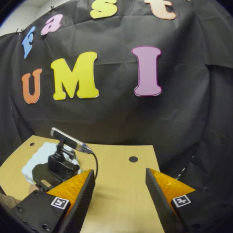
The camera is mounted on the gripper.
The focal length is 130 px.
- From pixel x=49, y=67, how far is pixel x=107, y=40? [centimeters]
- Roughly 47.2 centimeters.
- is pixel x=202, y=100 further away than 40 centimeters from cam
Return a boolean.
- true
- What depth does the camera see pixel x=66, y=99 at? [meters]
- Pixel x=66, y=99 sits about 0.839 meters away.
